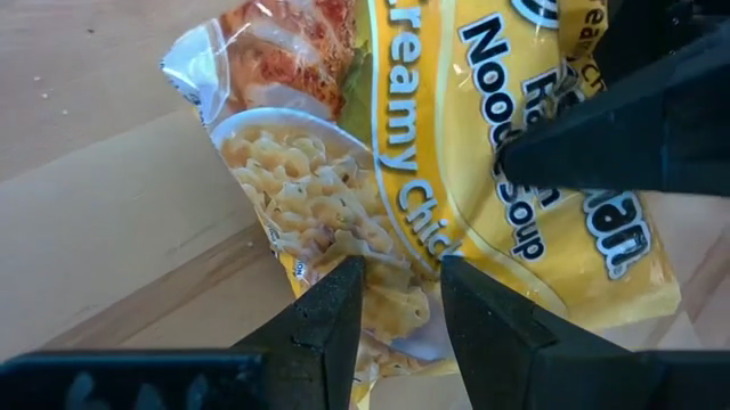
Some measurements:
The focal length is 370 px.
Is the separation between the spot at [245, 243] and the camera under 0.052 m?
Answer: no
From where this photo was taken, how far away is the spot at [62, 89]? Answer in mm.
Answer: 94
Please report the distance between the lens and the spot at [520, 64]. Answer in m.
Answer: 0.092
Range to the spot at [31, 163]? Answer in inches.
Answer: 3.6
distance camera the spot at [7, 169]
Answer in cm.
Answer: 8.9
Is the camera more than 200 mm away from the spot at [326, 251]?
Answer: no
